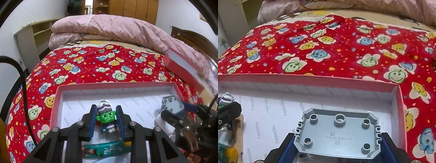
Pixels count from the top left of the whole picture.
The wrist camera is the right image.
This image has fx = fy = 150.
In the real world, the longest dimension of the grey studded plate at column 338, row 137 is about 0.07 m.
